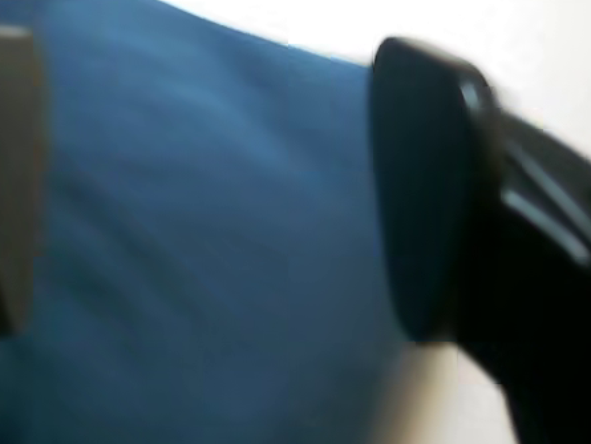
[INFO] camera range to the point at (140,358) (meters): 0.234
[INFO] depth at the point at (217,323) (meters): 0.239
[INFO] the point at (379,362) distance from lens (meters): 0.236
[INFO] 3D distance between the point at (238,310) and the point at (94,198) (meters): 0.064
